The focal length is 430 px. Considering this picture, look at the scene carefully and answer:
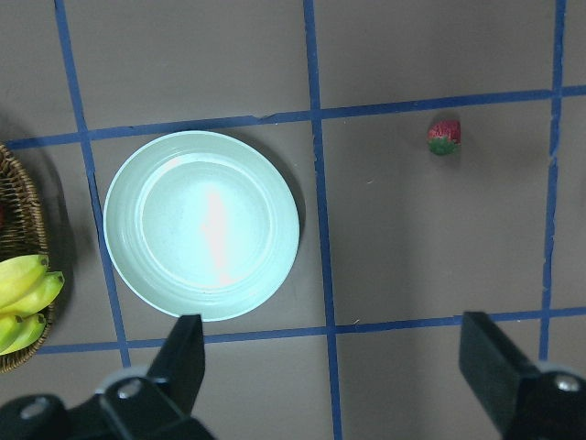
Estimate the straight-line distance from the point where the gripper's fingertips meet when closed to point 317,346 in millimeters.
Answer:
346

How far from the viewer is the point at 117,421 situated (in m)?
0.088

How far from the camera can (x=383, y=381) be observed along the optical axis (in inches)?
19.56

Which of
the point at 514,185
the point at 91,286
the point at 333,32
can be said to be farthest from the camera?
the point at 91,286

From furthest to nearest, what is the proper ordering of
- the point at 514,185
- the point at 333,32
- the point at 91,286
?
the point at 91,286 → the point at 514,185 → the point at 333,32

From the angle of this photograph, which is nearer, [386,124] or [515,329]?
[386,124]

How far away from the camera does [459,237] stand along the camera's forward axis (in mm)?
456

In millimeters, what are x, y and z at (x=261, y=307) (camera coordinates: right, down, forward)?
(-43, 99, 477)

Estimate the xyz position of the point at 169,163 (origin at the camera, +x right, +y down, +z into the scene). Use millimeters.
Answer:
(-131, -55, 431)

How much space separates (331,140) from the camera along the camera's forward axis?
0.434 meters

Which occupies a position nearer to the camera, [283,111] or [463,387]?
[283,111]

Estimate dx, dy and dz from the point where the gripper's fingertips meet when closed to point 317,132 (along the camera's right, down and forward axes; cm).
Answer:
(0.5, -12.5, 27.4)

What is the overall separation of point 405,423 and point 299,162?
1.093ft

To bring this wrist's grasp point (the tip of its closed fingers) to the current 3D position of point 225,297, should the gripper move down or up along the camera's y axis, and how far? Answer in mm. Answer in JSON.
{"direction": "down", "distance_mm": 46}

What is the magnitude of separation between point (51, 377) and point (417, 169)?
18.90 inches

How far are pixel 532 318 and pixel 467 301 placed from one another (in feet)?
0.253

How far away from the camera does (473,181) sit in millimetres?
442

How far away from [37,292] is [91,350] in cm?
12.5

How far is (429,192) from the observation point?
1.461 feet

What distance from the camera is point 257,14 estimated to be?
1.340 feet

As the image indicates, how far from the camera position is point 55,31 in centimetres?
41.4

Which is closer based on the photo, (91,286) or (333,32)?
(333,32)

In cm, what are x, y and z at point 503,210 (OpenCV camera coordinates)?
(21.2, -0.9, 44.9)

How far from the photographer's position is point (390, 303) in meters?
0.475

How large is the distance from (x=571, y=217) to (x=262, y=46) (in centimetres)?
36.4

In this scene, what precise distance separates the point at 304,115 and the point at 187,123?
0.388 feet

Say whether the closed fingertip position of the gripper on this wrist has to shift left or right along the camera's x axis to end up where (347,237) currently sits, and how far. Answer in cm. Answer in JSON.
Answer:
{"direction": "right", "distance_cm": 3.9}
